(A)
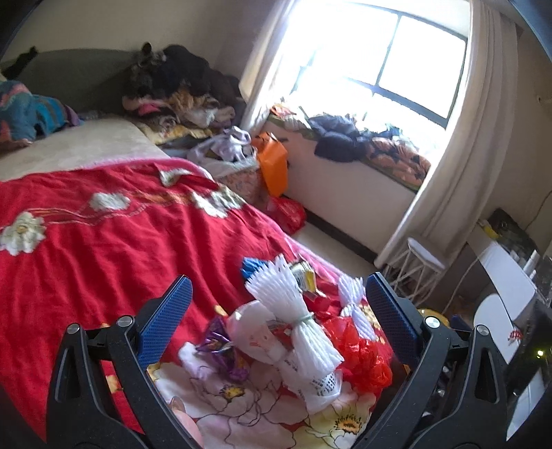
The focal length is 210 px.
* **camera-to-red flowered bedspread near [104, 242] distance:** 26.2 centimetres
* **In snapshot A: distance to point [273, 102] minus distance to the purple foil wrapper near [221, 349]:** 155.0 centimetres
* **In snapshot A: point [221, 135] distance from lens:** 145.1 centimetres
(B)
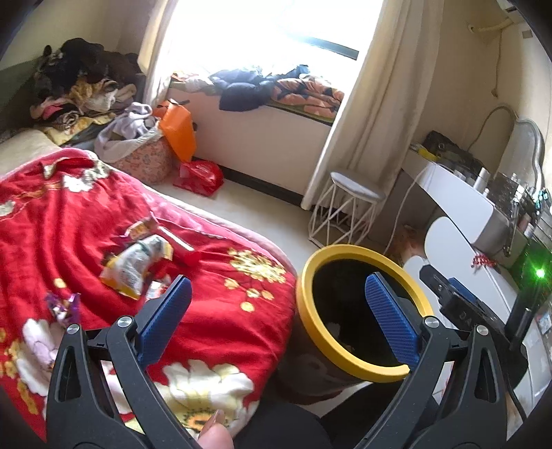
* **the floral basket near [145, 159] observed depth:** 115.3 centimetres
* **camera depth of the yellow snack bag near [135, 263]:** 20.7 centimetres
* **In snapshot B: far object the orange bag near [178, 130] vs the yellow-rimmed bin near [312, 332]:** the orange bag
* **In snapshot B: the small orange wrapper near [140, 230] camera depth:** 28.0 centimetres
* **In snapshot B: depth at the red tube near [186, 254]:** 27.5 centimetres
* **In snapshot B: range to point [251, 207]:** 143.9 centimetres
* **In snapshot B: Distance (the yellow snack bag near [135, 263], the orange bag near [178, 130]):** 132.2 centimetres
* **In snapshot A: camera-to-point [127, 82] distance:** 115.0 centimetres
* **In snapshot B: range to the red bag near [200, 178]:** 138.2 centimetres
